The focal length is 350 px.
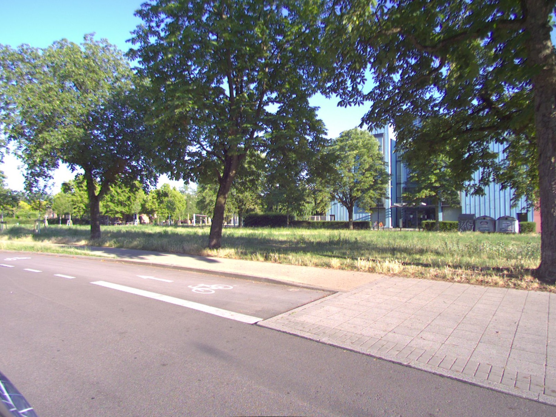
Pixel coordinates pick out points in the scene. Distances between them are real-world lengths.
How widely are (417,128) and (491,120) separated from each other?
2194mm

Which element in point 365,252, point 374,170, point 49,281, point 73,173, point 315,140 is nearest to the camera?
point 49,281

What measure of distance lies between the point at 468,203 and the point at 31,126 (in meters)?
43.6

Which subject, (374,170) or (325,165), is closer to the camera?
(325,165)

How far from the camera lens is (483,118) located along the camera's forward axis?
10511mm

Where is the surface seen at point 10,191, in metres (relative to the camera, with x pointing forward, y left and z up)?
(32.76, 25.53, 1.62)

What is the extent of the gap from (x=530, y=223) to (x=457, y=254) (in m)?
27.3

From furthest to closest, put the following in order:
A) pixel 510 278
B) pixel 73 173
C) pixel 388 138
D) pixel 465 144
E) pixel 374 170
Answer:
pixel 388 138
pixel 374 170
pixel 73 173
pixel 465 144
pixel 510 278

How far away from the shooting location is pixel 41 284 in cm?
765

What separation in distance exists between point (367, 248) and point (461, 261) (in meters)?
4.90

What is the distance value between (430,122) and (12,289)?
11.1 meters

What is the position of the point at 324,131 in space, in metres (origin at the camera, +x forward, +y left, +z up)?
(12.15, -1.63, 2.61)

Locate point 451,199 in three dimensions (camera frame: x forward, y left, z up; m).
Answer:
(30.82, -15.32, 0.78)

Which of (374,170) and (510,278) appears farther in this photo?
(374,170)

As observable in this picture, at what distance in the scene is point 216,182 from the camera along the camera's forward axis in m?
15.8

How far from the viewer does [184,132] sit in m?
13.8

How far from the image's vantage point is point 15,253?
1500cm

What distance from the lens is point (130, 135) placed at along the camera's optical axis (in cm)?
1770

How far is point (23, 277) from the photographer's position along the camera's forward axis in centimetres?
866

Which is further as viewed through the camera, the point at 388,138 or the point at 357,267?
the point at 388,138

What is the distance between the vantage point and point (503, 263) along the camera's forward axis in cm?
856

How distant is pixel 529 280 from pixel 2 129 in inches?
820

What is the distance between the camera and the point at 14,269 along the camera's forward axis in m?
10.1
